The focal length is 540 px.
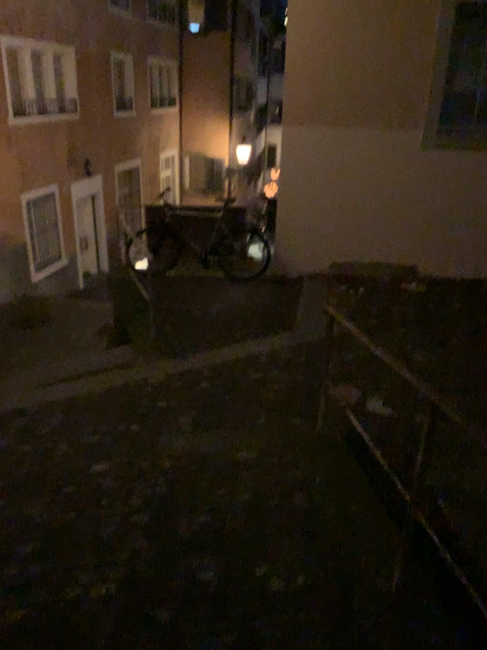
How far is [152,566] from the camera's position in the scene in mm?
2002

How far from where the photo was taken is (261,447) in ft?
10.1

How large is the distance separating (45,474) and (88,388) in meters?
1.35

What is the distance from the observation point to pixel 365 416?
3787mm

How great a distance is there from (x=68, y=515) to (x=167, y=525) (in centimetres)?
47

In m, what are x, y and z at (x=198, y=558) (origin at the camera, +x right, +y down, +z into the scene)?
(-0.17, 0.91, 2.05)

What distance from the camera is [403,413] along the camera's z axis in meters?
3.75

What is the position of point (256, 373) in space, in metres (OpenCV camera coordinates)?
(0.11, 0.44, 4.30)

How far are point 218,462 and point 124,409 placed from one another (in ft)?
3.53

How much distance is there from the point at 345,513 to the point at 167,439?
125cm

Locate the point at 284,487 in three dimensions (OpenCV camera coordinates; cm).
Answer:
(20, 80, 257)

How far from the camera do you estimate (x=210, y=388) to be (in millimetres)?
4039

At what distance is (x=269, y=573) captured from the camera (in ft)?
6.36

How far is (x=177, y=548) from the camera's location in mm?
2131

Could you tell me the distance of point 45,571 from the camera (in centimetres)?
201

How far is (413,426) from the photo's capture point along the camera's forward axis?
11.9ft
